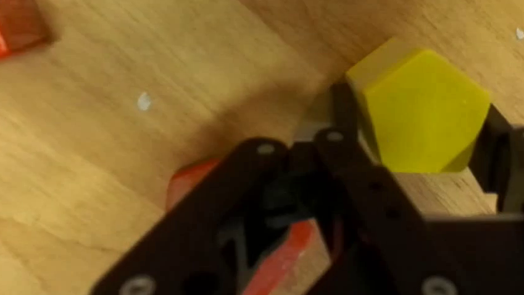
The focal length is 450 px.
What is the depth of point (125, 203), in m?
0.17
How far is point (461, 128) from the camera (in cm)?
14.0
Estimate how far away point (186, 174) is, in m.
0.16
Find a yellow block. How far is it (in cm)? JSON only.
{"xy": [426, 112], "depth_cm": 13.8}
